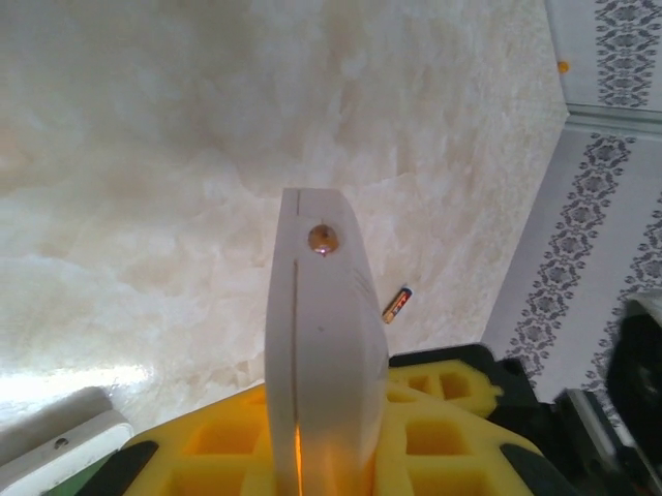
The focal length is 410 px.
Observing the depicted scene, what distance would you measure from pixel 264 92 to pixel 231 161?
3.9 centimetres

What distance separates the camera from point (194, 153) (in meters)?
0.187

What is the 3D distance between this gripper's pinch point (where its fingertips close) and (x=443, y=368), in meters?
0.067

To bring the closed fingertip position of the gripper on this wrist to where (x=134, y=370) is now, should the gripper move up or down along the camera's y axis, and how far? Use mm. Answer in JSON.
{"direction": "down", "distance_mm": 25}

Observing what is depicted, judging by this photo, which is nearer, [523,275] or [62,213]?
[62,213]

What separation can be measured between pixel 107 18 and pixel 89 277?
0.327 ft

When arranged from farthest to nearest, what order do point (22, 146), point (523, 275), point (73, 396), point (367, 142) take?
point (523, 275) → point (367, 142) → point (73, 396) → point (22, 146)

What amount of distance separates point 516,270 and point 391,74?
2.084 ft

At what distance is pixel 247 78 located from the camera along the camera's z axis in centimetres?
19.6

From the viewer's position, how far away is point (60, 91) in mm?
140

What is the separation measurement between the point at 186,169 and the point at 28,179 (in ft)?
0.205

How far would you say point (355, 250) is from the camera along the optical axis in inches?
2.62

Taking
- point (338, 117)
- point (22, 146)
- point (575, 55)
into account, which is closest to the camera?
point (22, 146)

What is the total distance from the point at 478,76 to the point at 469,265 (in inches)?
9.99

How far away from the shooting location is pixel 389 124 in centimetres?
30.0

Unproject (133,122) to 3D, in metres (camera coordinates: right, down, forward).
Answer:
(-0.076, -0.052, 0.162)

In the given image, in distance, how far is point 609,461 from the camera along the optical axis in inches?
4.98

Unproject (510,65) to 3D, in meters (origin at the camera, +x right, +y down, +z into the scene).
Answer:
(0.204, -0.204, 0.442)

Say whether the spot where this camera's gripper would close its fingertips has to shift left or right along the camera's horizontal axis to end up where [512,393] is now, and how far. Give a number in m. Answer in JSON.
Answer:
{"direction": "right", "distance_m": 0.064}

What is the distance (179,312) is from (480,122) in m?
0.365

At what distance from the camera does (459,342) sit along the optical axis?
640 millimetres

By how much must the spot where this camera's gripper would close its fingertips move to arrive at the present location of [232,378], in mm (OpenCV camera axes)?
(-59, 46, 163)

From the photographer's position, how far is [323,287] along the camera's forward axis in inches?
2.30

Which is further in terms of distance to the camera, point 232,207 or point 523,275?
point 523,275

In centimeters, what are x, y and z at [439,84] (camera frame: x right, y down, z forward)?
(9.5, -13.9, 33.6)

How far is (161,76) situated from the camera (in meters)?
0.165
